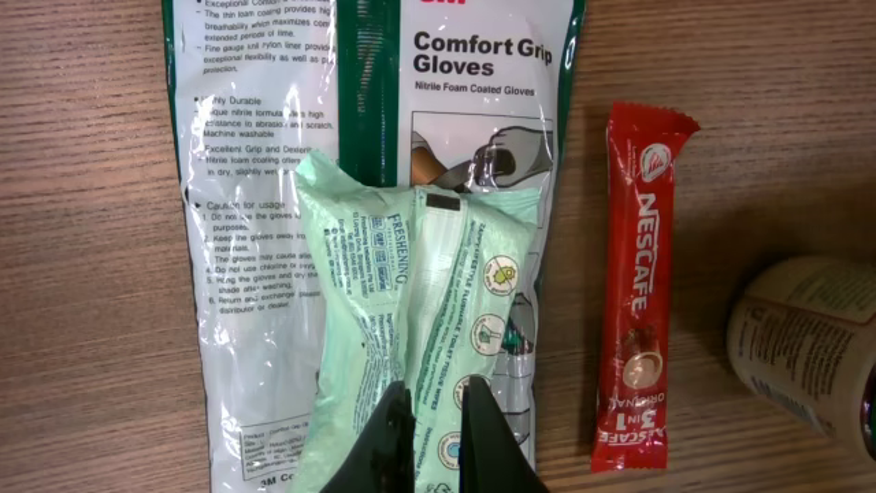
[request] Taking the green wipes pack seen at (409, 301) as reference, does the glove packet seen at (260, 163) lie to the right or left of it in the picture?
[reply] left
[request] Gripper should back off from the glove packet seen at (260, 163). Down or up in the image?
[reply] down
[request] Quick one: in the image, is the green wipes pack seen at (409, 301) down or up from the glove packet seen at (260, 163)?
[reply] down
